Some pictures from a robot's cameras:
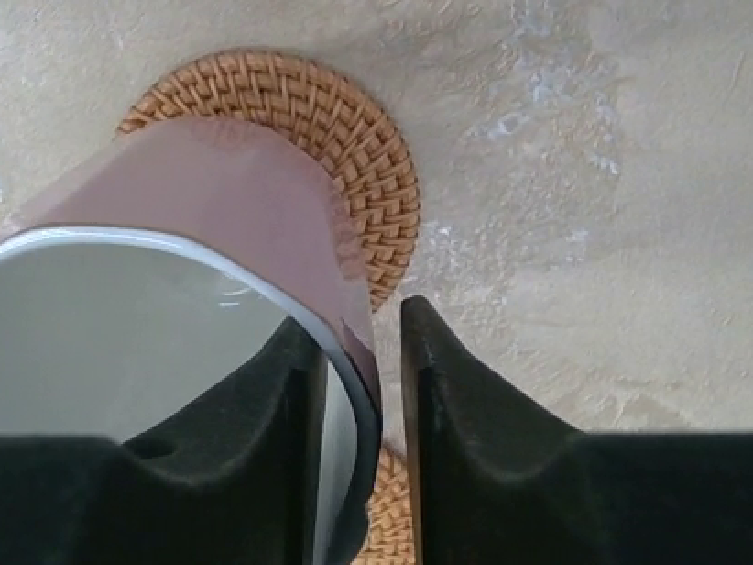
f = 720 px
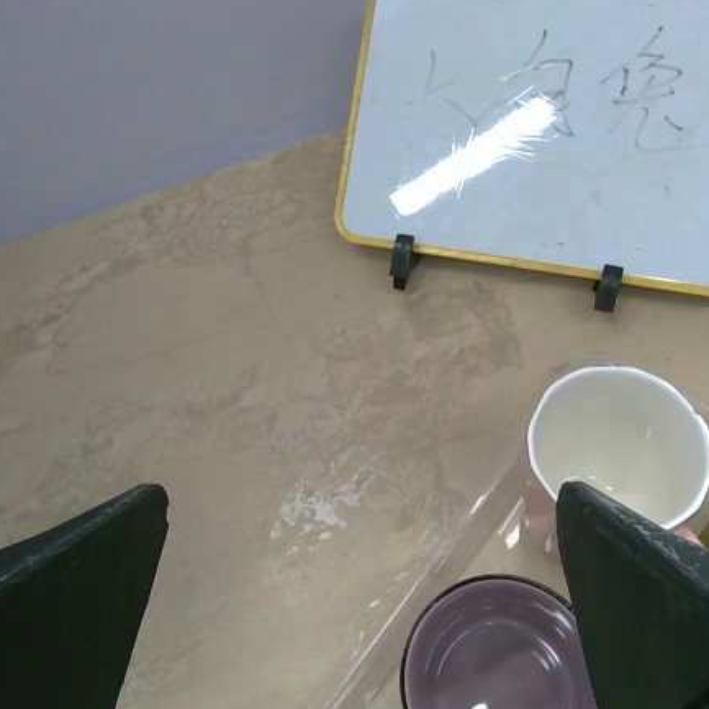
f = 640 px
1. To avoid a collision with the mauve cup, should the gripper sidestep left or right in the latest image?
left
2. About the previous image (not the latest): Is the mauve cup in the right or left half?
left
